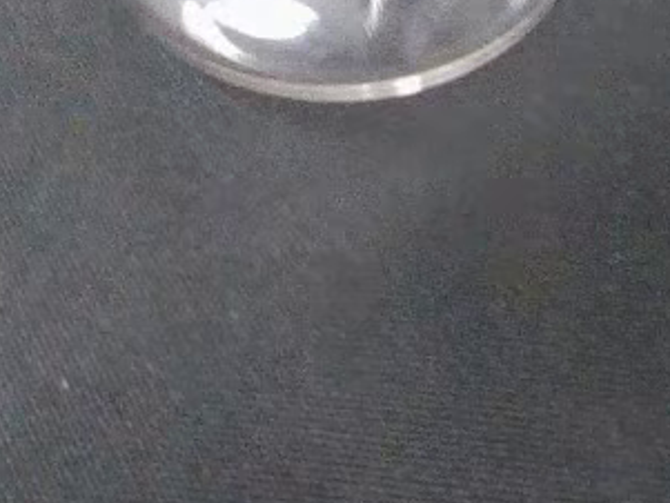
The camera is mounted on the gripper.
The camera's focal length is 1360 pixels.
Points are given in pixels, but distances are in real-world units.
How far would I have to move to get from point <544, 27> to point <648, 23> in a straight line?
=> 0.5 inches
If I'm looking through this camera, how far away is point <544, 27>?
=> 6.9 inches
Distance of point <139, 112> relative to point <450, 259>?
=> 1.7 inches
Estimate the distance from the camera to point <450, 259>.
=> 6.2 inches
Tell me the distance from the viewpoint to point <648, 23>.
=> 6.9 inches
